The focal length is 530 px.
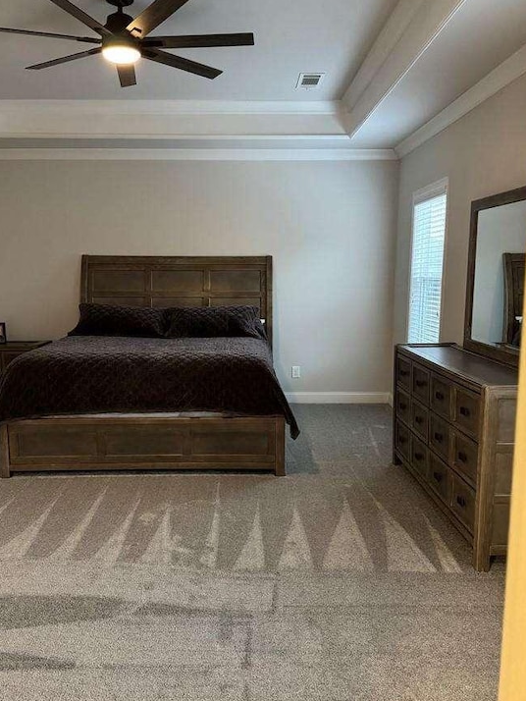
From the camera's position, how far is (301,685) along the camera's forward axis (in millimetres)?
1791

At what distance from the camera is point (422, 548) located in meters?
2.70

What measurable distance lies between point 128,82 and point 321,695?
130 inches

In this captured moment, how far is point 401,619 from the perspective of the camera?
215 centimetres

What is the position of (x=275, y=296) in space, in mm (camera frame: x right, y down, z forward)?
(122, -554, 5374)

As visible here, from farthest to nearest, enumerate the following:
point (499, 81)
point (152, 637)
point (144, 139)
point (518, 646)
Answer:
point (144, 139)
point (499, 81)
point (152, 637)
point (518, 646)

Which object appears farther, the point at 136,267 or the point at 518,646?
the point at 136,267

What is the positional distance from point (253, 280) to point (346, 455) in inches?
82.3

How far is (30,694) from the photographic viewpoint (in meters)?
1.72

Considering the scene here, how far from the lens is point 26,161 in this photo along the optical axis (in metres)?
5.15

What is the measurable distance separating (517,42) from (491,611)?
2.79m

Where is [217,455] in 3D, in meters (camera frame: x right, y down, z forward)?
(-0.31, 0.71, 3.58)

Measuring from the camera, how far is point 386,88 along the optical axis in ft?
11.5

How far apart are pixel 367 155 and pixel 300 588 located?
13.8 feet

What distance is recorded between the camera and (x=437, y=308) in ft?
14.1

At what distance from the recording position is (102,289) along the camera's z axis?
525 centimetres

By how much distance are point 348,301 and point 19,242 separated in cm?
341

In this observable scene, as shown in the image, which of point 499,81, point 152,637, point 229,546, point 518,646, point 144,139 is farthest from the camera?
point 144,139

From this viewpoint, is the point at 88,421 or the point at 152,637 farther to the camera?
the point at 88,421

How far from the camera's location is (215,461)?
3582 mm

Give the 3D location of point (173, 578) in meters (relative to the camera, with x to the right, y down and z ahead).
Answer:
(-0.41, 1.05, 2.40)

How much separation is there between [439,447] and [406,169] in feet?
10.0

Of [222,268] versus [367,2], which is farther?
[222,268]
